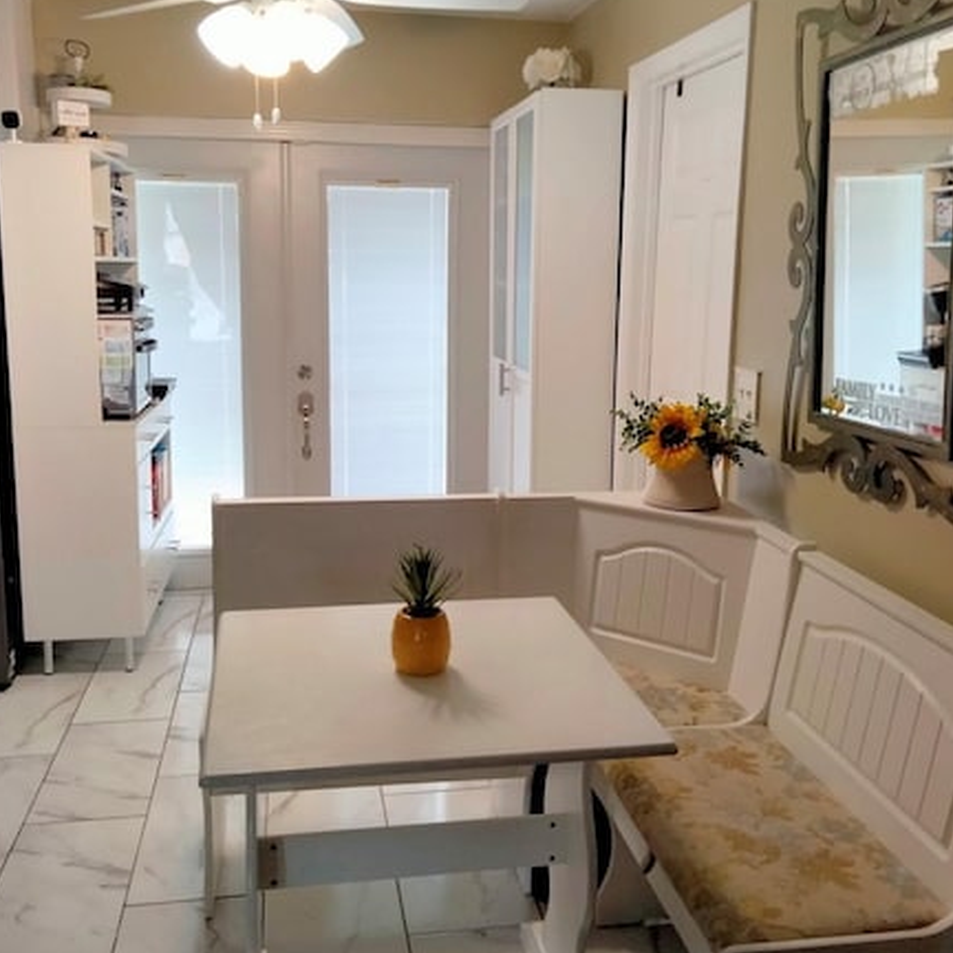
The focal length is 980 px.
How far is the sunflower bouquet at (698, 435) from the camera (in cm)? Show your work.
Edge pixels: (620, 447), (763, 448)
True size ≈ 37.8 cm
Apparent size = √((763 − 620)² + (448 − 447)²) = 143 px
Distance = focal length × true size ÷ apparent size = 980 × 37.8 ÷ 143 = 259.0 cm
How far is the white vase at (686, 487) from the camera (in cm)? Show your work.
Edge pixels: (643, 491), (719, 491)
True size ≈ 20.2 cm
Apparent size = 719 − 643 = 76 px
Distance = focal length × true size ÷ apparent size = 980 × 20.2 ÷ 76 = 260.5 cm
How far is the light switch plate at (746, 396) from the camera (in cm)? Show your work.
Edge pixels: (750, 367), (747, 422)
True size ≈ 15.3 cm
Apparent size = √((750 − 747)² + (422 − 367)²) = 55 px
Distance = focal length × true size ÷ apparent size = 980 × 15.3 ÷ 55 = 272.6 cm
